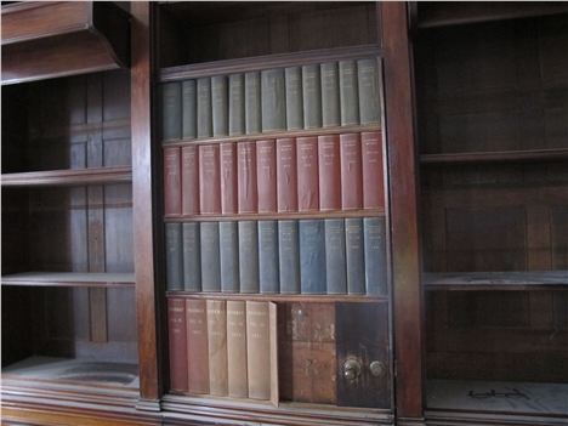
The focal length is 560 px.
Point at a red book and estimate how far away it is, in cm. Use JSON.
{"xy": [177, 344], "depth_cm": 177.9}
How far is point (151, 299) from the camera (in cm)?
176.5
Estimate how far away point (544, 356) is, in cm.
180.7
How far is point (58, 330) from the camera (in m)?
2.190
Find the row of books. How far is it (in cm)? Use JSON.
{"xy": [277, 256], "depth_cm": 170.6}
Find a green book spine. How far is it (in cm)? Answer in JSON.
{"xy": [368, 91], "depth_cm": 164.7}
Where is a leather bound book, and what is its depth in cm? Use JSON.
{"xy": [217, 347], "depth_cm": 174.9}
